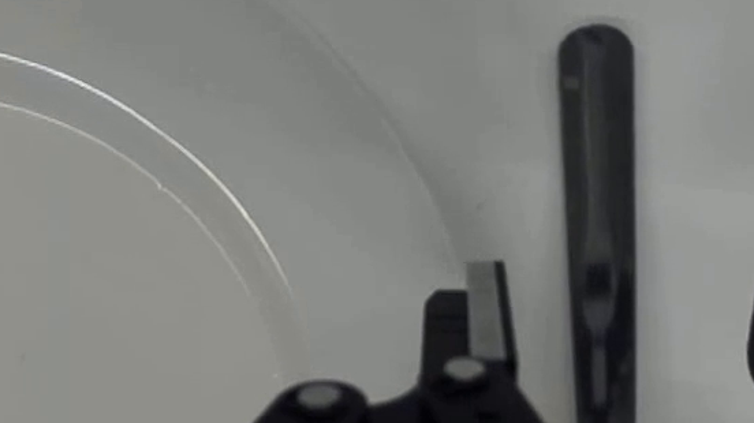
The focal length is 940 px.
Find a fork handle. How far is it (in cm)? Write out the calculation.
Pixel: (597, 141)
Opposite edges: (567, 259), (635, 258)
Apparent size = sqrt((635 - 567)**2 + (259 - 258)**2) = 68 px
Real size ~ 1.4 cm
Depth = focal length * real size / apparent size = 940 * 1.4 / 68 = 19.4 cm
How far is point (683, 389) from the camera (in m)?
0.201
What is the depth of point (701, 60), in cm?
19.7
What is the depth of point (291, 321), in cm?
20.2
